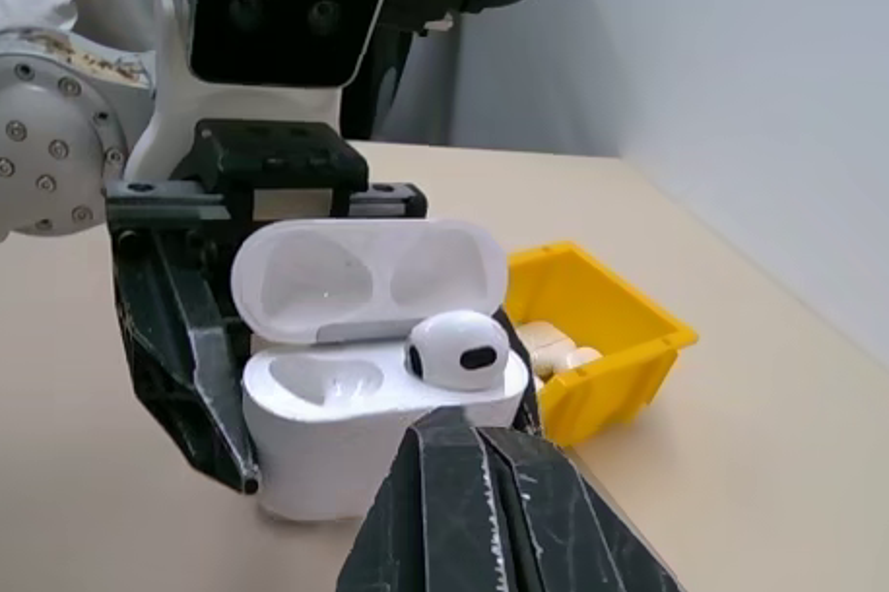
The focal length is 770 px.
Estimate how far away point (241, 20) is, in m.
0.170
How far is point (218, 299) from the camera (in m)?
0.165
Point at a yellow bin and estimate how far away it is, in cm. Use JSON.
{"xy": [559, 288], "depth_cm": 55.2}
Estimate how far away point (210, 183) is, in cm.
17.8
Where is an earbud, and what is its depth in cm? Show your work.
Location: (457, 348)
Edge pixels: (408, 351), (507, 351)
Size in the image = 507 - 408 = 99 px
Physical size ~ 1.8 cm
Distance from the camera = focal length * physical size / size in the image = 770 * 1.8 / 99 = 14.0 cm
